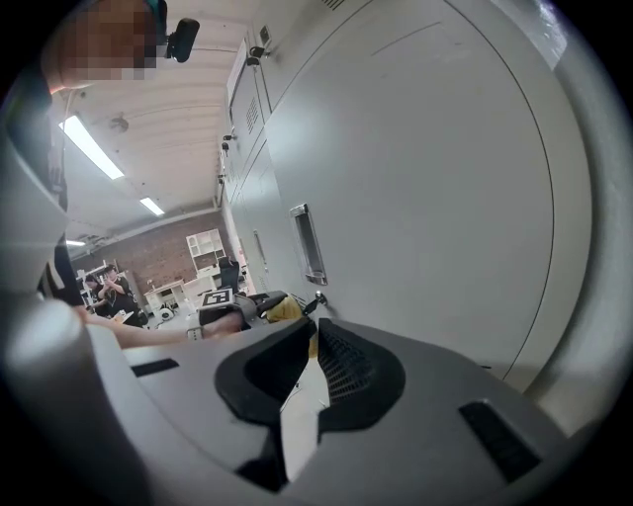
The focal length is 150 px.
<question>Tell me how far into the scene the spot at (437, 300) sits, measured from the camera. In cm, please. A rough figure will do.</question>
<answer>9 cm</answer>
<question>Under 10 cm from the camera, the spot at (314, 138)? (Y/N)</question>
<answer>N</answer>
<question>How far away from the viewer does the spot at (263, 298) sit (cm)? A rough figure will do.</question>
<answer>30 cm</answer>
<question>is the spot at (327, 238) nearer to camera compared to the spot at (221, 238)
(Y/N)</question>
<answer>Y</answer>
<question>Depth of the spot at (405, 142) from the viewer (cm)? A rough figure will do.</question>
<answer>8 cm</answer>
